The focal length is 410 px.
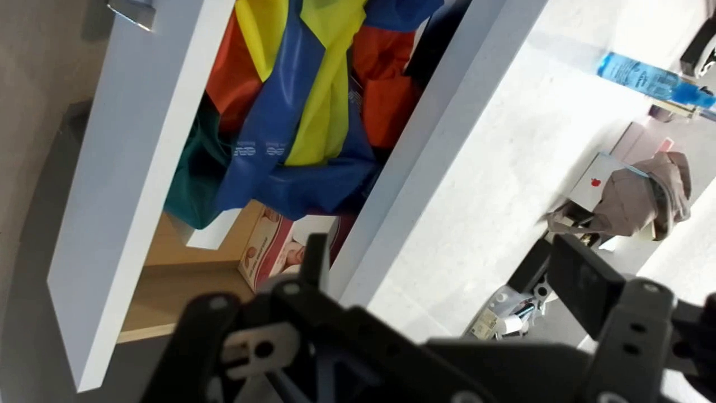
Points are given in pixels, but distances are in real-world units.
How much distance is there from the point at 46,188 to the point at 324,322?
1145mm

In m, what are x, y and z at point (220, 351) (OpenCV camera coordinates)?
(-0.032, 0.034, 0.093)

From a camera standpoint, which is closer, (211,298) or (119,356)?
(211,298)

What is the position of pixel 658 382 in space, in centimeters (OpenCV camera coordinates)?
(5.4, 3.3, 7.5)

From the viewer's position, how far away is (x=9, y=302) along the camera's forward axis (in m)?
1.11

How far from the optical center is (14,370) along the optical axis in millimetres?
1046

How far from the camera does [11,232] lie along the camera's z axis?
1.04 m

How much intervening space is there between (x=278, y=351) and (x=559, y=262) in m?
0.10

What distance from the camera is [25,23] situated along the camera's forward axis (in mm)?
838

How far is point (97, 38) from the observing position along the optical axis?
0.93 meters

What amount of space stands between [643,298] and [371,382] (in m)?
0.08

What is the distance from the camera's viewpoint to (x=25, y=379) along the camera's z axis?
988mm

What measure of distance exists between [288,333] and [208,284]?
578 mm

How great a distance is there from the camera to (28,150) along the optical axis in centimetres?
96.9

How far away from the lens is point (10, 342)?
3.548 feet

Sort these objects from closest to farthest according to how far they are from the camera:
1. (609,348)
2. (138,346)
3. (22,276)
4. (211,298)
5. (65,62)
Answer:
(609,348) < (211,298) < (138,346) < (65,62) < (22,276)

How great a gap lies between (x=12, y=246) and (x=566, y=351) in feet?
4.47

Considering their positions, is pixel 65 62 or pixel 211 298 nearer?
pixel 211 298

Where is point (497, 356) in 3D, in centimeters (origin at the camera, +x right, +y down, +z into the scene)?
(3.1, 3.5, 9.2)

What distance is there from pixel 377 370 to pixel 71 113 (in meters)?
1.15

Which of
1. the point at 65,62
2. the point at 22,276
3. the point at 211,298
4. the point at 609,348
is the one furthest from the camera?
the point at 22,276

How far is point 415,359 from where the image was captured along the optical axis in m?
0.08

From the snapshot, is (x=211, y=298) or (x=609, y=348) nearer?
(x=609, y=348)
